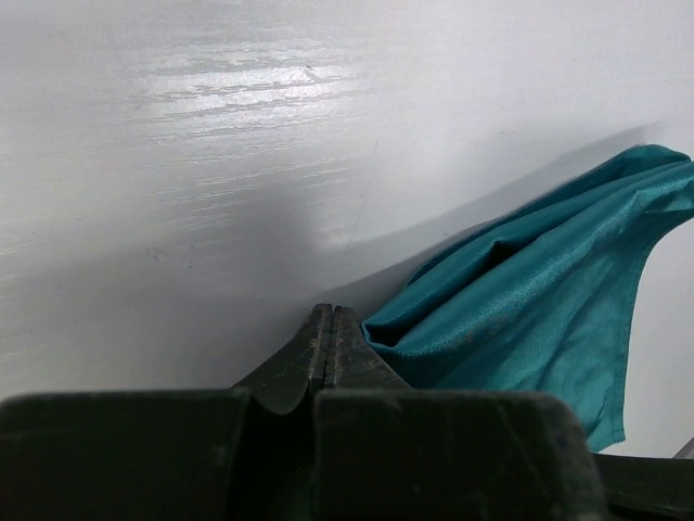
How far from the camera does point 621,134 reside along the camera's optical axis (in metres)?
0.227

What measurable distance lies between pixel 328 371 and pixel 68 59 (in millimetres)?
89

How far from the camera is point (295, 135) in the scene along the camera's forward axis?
127 mm

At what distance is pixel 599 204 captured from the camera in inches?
7.23

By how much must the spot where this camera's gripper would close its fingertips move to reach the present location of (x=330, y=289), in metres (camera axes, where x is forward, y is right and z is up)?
(0.001, -0.001, 0.008)

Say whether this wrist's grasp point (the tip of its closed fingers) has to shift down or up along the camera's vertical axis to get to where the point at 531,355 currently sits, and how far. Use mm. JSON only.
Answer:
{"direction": "down", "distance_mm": 31}

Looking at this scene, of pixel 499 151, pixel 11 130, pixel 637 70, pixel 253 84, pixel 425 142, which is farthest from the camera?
pixel 637 70

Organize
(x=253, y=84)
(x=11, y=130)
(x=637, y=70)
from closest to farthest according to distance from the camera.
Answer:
(x=11, y=130) → (x=253, y=84) → (x=637, y=70)

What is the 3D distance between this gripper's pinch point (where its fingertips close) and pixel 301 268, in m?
0.020

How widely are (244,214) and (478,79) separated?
0.103m

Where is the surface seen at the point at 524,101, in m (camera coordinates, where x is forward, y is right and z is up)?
(0.178, 0.073, 0.070)

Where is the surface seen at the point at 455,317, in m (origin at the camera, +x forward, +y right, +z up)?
(0.146, 0.036, -0.017)

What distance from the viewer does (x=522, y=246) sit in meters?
0.179

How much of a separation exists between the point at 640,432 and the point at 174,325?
1.510ft

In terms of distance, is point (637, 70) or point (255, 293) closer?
point (255, 293)

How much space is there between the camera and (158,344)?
123mm

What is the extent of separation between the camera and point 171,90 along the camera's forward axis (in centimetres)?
10.5

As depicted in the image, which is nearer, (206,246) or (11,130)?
(11,130)

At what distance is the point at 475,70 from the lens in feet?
0.518

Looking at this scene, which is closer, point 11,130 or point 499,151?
point 11,130

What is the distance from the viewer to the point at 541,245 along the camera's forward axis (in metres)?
0.170

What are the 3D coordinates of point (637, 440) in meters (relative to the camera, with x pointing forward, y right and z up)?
(0.407, 0.279, -0.168)

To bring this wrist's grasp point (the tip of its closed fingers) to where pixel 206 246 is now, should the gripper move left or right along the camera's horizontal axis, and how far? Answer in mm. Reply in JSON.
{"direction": "left", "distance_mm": 35}

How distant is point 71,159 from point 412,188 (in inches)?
4.20

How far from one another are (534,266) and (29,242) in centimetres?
15.8

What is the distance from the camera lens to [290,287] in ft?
0.464

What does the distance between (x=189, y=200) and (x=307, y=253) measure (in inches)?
1.64
